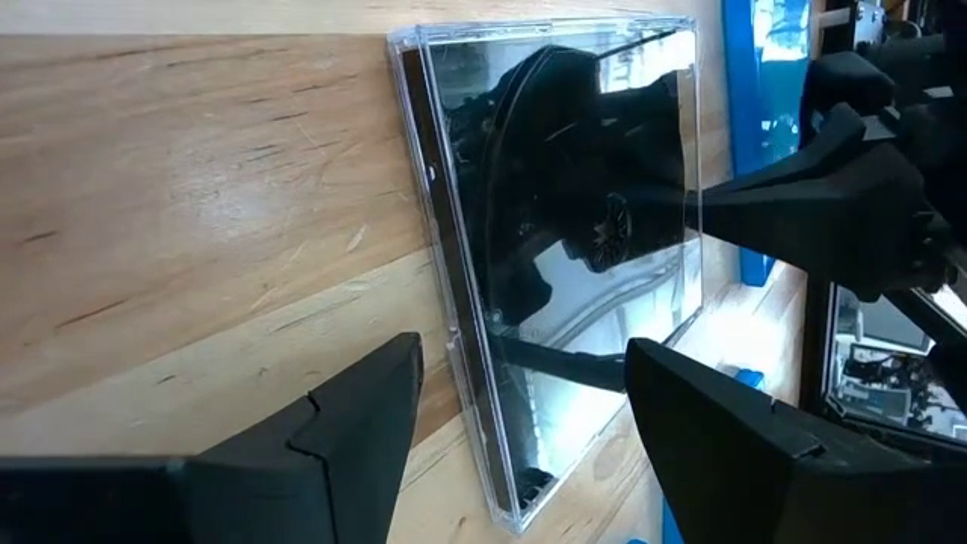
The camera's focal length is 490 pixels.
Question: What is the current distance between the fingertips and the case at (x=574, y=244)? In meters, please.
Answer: Roughly 0.055 meters.

